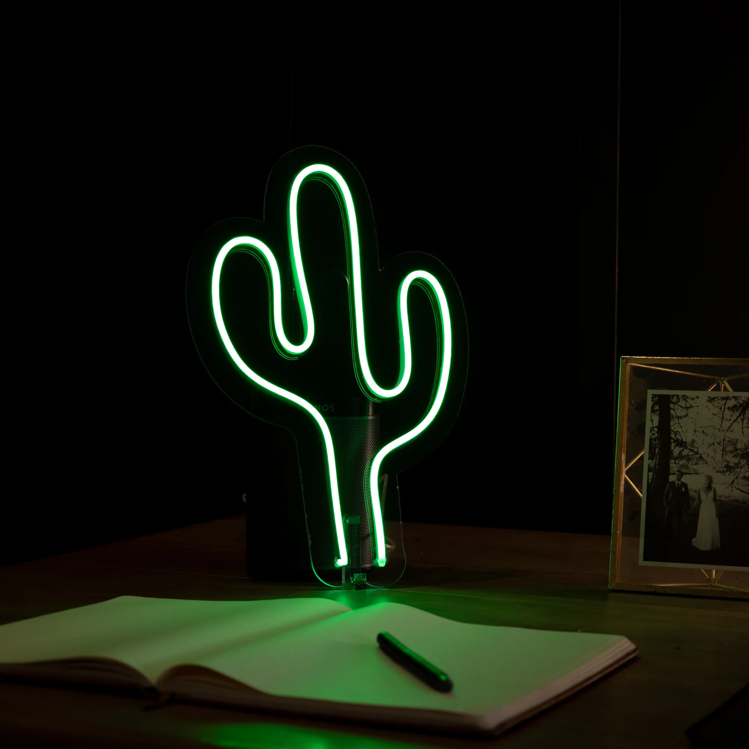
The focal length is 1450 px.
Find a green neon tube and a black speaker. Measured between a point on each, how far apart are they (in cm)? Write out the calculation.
Green neon tube: pixel (358, 343), depth: about 122.6 cm
Black speaker: pixel (305, 514), depth: about 124.6 cm
Offset across the image: about 15.3 cm
Depth offset = 124.6 - 122.6 = 2.0 cm
Straight-line distance = sqrt(offset across the image^2 + depth offset^2) = sqrt(15.3^2 + 2.0^2) = 15.4 cm
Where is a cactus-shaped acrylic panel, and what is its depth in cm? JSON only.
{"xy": [333, 350], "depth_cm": 126.8}
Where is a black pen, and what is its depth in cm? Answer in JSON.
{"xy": [414, 663], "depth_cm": 90.8}
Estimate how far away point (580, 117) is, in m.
1.62
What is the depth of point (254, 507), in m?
1.26
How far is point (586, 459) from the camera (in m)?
1.64
